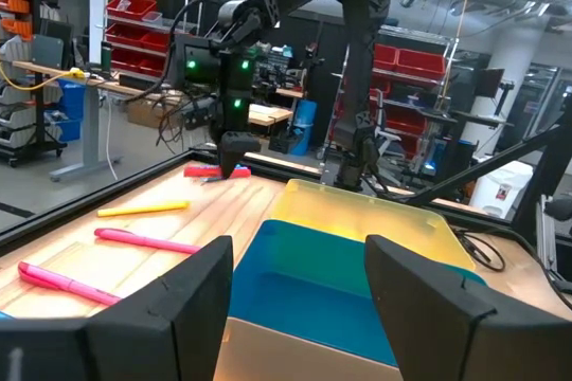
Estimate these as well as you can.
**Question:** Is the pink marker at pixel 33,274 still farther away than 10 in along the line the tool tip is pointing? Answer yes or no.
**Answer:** no

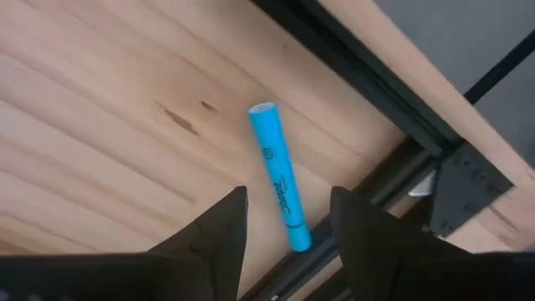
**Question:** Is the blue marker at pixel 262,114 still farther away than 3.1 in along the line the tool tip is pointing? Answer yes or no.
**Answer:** no

